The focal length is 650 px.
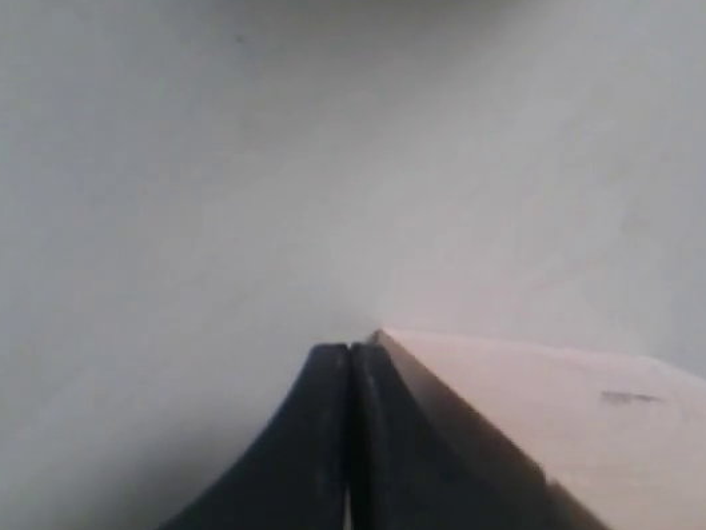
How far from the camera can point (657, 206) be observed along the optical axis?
167mm

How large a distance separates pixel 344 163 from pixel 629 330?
0.291 ft

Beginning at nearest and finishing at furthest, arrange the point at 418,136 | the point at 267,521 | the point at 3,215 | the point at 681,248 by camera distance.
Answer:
1. the point at 267,521
2. the point at 3,215
3. the point at 418,136
4. the point at 681,248

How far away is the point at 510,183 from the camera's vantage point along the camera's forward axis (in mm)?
153

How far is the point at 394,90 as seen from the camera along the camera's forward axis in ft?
0.46

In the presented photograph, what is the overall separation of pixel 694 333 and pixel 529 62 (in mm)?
88

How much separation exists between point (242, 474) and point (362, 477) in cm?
2.0

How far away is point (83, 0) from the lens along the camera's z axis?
117mm

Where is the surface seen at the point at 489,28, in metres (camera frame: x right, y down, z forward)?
(0.030, -0.052, 0.143)

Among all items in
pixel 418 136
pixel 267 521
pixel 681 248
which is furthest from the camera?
pixel 681 248

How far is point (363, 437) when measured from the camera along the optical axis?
0.297 ft

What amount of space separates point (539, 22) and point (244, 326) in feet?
0.31

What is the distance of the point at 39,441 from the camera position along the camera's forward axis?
131mm

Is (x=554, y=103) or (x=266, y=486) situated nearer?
(x=266, y=486)

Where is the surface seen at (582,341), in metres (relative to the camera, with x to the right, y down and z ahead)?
(0.058, 0.019, 0.168)

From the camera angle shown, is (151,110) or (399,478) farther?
(151,110)

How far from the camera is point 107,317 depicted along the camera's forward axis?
0.13 m

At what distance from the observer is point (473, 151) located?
0.485ft

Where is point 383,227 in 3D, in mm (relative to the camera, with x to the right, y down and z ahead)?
(7, -8, 145)

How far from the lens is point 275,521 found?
0.221 ft

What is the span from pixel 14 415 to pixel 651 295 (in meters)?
0.15

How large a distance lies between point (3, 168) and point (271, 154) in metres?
0.05

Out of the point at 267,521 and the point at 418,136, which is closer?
the point at 267,521
